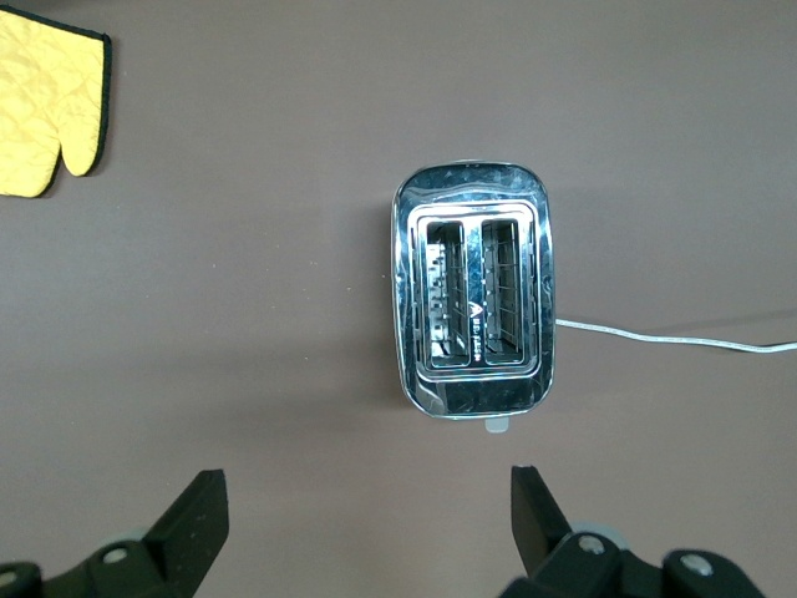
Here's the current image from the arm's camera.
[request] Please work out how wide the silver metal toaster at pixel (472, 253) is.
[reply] About 153 millimeters.
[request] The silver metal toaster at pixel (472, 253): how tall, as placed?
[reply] About 184 millimeters.
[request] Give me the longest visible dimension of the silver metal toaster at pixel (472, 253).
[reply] About 244 millimeters.
